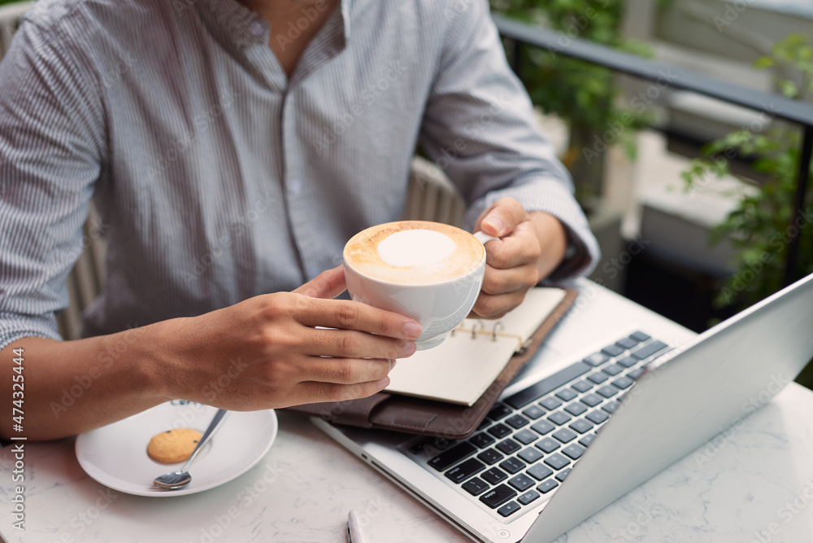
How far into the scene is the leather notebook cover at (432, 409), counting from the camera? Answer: 826 millimetres.
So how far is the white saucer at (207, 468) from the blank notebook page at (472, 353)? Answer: 230 millimetres.
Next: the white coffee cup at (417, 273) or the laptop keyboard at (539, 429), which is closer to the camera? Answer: The white coffee cup.
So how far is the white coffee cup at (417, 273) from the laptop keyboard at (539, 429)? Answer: 190 millimetres.
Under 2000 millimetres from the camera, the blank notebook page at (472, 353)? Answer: Yes.
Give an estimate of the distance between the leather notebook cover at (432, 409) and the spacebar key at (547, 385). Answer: 109 millimetres.
